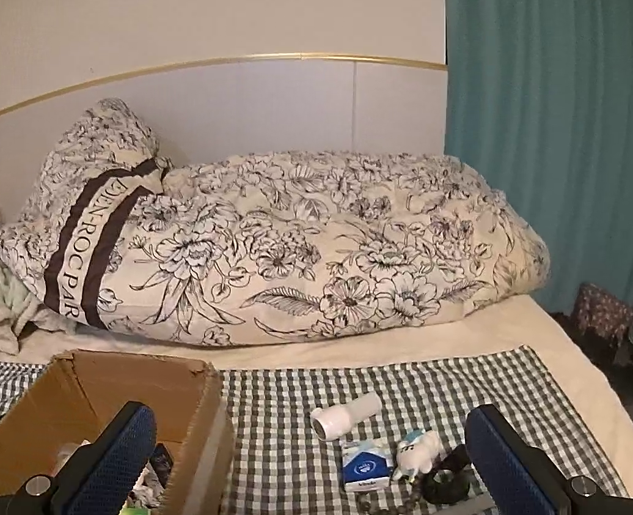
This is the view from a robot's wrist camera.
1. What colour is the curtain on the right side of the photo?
Teal
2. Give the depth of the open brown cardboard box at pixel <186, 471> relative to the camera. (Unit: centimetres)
around 26.3 cm
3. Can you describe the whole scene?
A bed is made up with a pale sheet, and a large bundle in floral fabric lies along the headboard. In front of it, an open box and several small items rest on a patterned cloth. Two gripper fingers reach in from the bottom of the view.
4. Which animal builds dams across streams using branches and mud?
Beavers build dams across streams using branches and mud.
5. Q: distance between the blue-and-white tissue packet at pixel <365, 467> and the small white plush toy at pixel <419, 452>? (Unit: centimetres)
around 6.6 cm
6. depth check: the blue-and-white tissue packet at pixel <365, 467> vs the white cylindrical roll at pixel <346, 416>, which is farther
the white cylindrical roll
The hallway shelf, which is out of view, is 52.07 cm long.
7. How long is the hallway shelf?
The hallway shelf is 52.07 cm long.
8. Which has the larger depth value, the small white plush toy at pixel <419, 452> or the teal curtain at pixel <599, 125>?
the teal curtain
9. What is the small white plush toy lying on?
A checkered cloth
